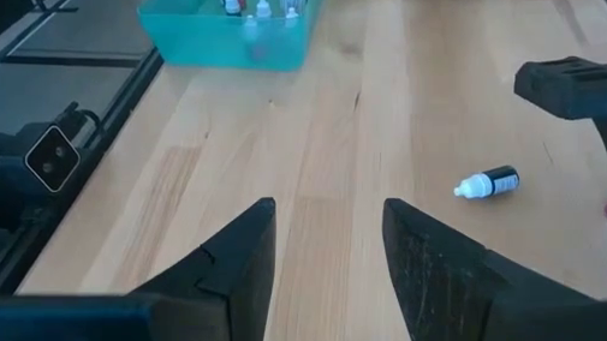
Question: distance from the surface at (3,113) to the surface at (144,215)?
Answer: 187.2 cm

Question: How far away from the viewer does the surface at (144,215) sit?
Answer: 31.3 cm

Question: How far away from the viewer does the surface at (61,78) sit?
Answer: 185.3 cm

